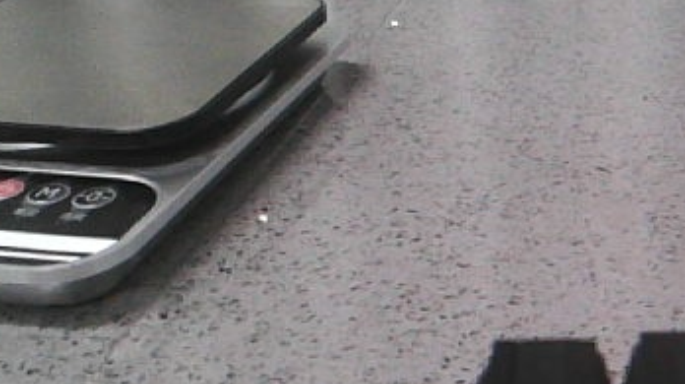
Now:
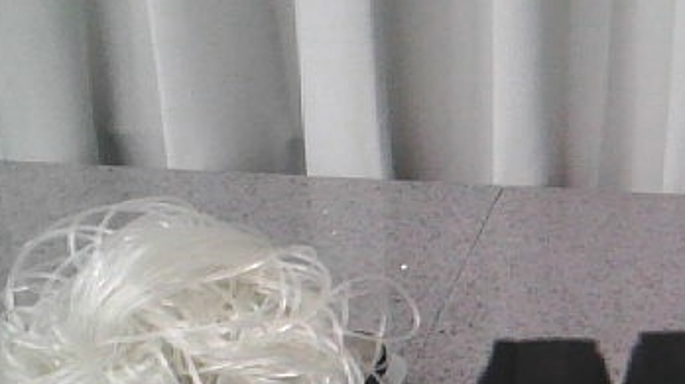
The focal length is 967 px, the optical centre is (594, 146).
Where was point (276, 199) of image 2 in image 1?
out of view
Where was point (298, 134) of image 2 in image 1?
out of view
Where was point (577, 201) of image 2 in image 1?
out of view
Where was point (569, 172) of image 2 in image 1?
out of view
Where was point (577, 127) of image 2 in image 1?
out of view
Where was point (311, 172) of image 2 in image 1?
out of view
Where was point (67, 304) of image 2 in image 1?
out of view
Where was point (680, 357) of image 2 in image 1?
on the gripper
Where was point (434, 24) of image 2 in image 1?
out of view
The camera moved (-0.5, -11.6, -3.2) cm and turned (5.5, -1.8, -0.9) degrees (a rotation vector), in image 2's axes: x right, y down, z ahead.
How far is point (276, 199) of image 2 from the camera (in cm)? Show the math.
Match in image 1: out of view, so can't triangulate
Depth by eye ≈ 70.4 cm
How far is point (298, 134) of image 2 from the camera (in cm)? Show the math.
Match in image 1: out of view, so can't triangulate
Depth by eye ≈ 78.6 cm
